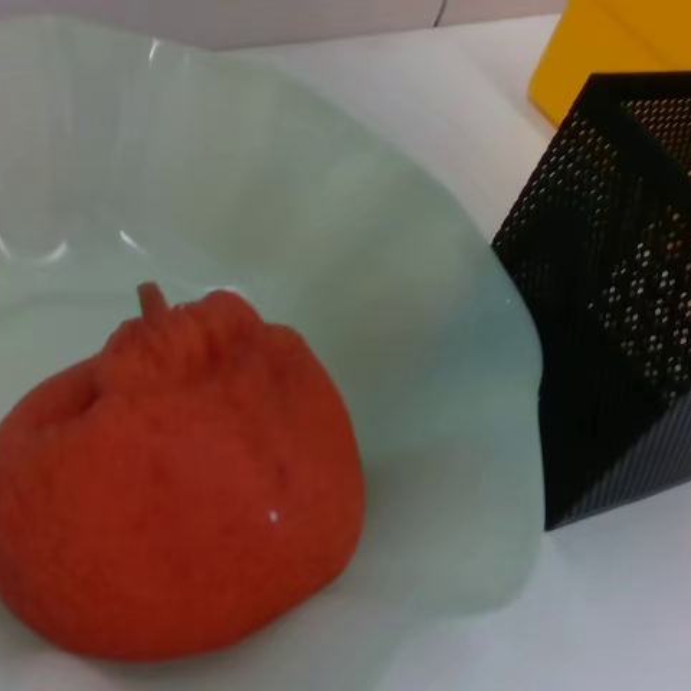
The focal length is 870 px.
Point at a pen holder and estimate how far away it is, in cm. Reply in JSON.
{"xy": [642, 315], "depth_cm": 21.7}
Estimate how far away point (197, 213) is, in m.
0.288
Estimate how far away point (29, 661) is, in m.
0.202
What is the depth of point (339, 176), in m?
0.279
